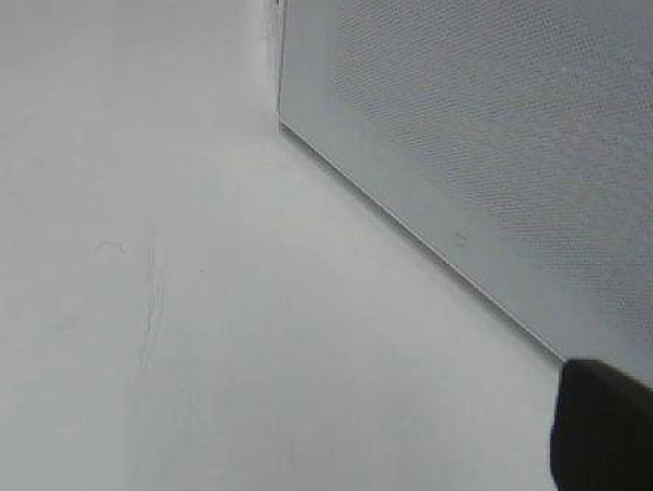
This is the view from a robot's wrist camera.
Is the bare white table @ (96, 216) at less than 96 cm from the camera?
Yes.

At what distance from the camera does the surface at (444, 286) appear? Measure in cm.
~46.3 cm.

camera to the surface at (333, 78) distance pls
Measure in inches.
~18.5 in.

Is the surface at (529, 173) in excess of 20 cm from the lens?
Yes.

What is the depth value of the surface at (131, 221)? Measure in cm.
~47.7 cm.

